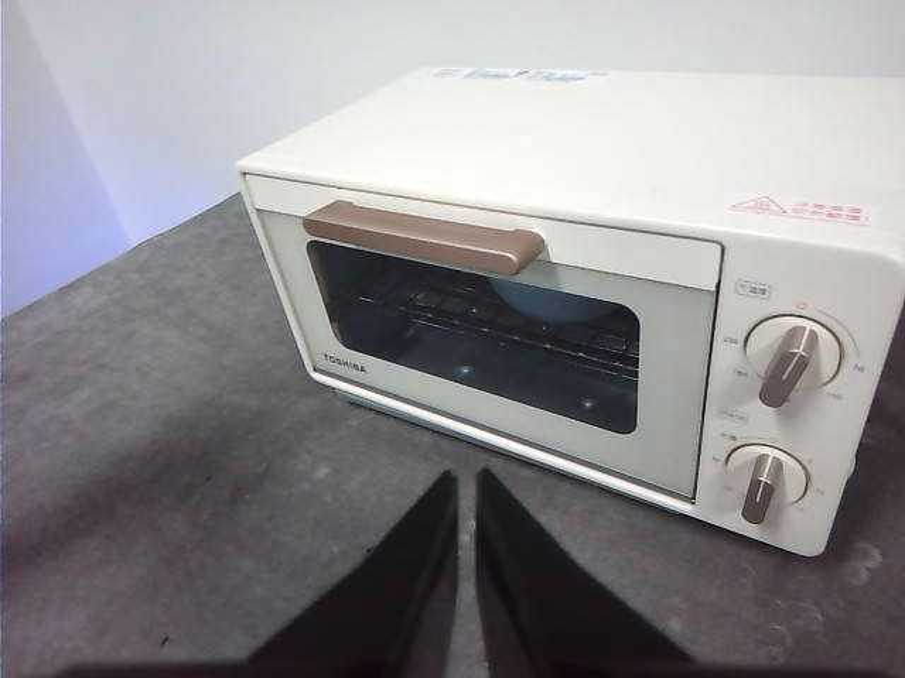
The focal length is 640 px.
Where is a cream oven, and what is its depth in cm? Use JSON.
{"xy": [627, 281], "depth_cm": 29.2}
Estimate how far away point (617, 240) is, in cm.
28.1
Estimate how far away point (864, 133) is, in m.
0.311
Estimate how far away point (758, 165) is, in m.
0.295
